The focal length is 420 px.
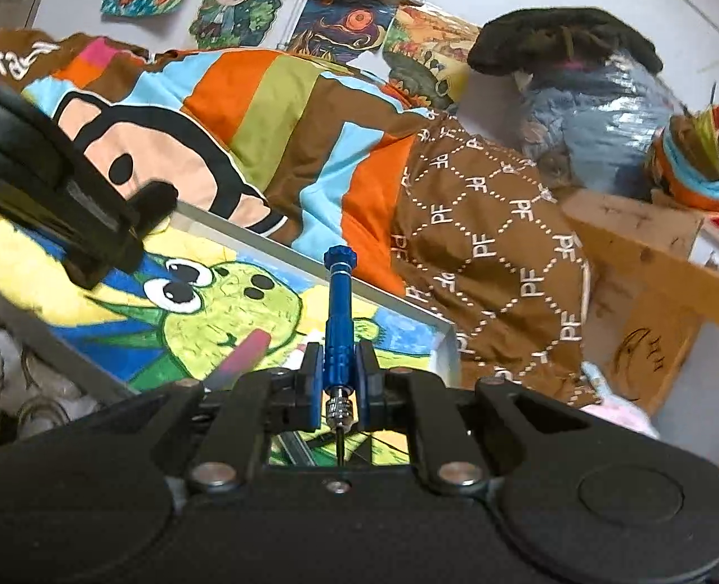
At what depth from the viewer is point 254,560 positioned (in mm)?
42

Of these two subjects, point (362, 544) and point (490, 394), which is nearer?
point (362, 544)

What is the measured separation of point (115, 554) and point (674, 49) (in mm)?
2029

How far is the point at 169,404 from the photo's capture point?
0.258 feet

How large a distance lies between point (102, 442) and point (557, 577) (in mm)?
71

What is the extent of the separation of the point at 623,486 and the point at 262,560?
0.170 feet

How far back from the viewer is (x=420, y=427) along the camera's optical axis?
0.246ft

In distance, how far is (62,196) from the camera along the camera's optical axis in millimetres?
121

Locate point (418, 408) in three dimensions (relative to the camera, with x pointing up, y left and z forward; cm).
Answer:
(-2.4, -1.2, 8.3)

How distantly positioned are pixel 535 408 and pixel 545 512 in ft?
0.12

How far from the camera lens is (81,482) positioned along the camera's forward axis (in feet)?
0.15

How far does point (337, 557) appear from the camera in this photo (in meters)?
0.04

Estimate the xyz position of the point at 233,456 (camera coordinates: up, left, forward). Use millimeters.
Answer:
(-27, 20, 61)

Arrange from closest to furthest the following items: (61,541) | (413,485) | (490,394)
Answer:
1. (61,541)
2. (413,485)
3. (490,394)

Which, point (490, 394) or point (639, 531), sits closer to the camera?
point (639, 531)

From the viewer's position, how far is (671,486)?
47 millimetres

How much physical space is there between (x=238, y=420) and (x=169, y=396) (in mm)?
19

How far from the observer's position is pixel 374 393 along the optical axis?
0.10 metres

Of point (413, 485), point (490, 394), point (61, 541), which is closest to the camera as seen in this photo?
point (61, 541)

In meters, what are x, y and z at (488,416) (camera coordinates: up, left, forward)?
(-0.027, -0.027, 0.083)

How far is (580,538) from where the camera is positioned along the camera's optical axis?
42mm

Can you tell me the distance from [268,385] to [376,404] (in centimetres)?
2.6

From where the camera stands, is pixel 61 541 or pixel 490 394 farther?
pixel 490 394
